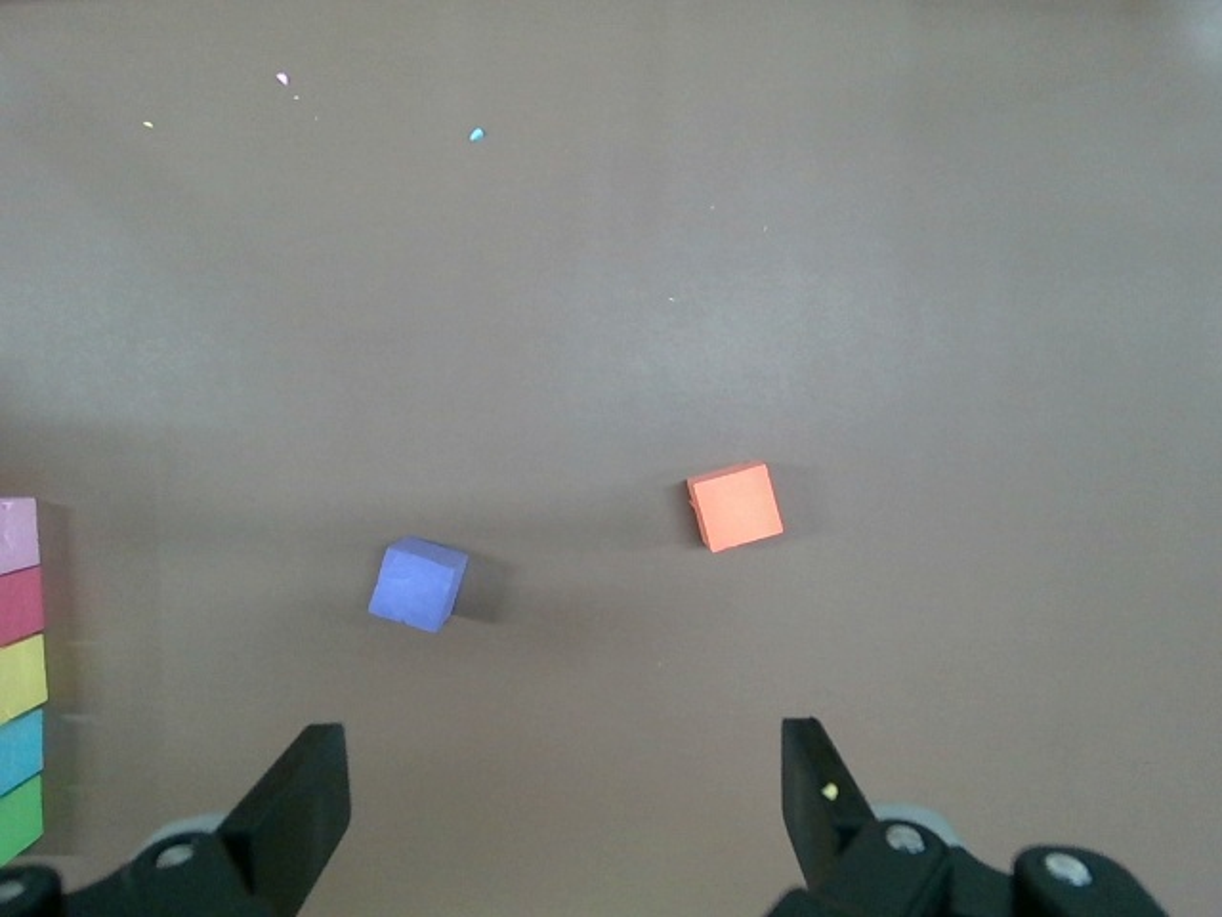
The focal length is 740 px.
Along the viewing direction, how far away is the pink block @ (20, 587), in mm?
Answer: About 652 millimeters.
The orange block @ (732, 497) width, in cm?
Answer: That'd be about 6.5 centimeters.
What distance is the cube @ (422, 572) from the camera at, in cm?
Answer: Estimated at 61.3 centimeters.
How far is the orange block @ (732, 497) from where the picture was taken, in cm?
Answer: About 60.5 centimeters from the camera.
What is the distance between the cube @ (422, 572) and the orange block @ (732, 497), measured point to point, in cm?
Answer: 26.3 centimeters
